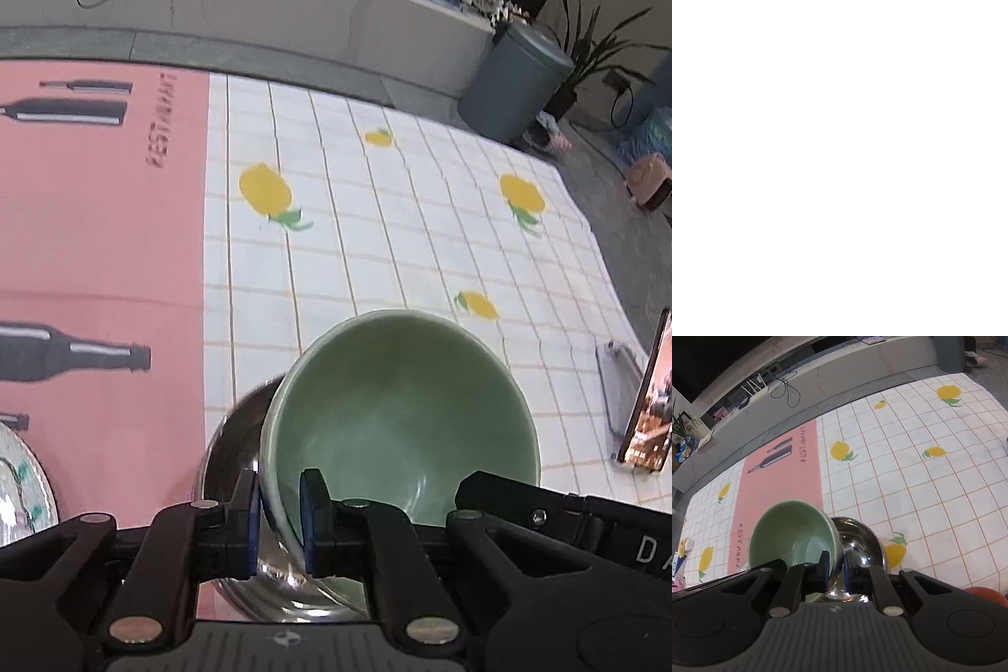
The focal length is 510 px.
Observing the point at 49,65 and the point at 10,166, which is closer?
the point at 10,166

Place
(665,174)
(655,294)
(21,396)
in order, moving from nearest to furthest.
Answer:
(21,396), (655,294), (665,174)

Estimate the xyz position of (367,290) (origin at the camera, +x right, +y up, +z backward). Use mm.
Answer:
(25, 37, -409)

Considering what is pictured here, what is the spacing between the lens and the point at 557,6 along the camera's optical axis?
1.485m

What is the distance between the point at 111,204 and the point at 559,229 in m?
0.522

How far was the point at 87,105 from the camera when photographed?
1.329ft

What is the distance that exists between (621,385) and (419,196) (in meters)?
0.294

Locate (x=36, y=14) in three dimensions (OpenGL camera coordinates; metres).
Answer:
(-0.807, 0.929, -1.018)

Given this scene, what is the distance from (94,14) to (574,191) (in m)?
1.643

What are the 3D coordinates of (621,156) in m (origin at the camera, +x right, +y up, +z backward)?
(1.408, 0.880, -2.070)

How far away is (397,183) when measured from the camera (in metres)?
0.505

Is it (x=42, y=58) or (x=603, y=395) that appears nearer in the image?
(x=603, y=395)

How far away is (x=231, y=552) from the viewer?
0.301ft

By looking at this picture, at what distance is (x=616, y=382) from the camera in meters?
0.476

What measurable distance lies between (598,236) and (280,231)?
57.37 inches

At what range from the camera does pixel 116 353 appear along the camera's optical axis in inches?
11.80

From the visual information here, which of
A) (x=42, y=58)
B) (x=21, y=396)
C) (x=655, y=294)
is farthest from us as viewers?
(x=655, y=294)

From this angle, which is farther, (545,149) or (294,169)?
(545,149)

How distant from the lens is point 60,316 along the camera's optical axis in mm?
296

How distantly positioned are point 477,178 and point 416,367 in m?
0.466

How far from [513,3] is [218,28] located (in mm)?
1077

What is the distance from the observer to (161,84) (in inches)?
18.04

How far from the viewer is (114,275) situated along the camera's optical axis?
327mm
